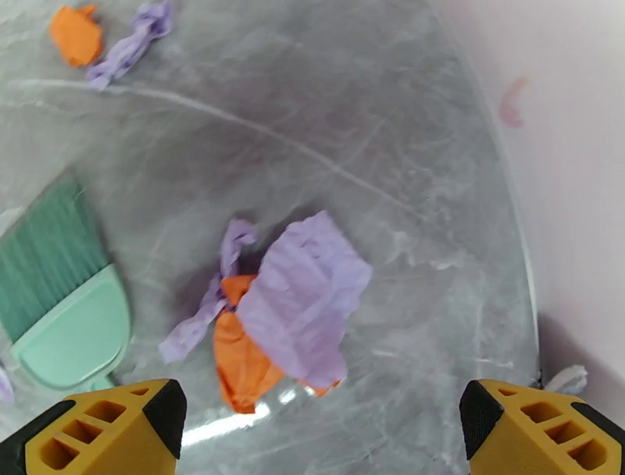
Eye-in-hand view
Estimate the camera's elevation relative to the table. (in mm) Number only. 192
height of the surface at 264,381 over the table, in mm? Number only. 19
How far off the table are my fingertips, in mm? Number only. 107
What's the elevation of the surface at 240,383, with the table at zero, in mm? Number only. 19
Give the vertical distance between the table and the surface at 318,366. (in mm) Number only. 33
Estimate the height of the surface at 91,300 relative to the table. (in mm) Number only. 0
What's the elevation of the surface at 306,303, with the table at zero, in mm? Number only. 16
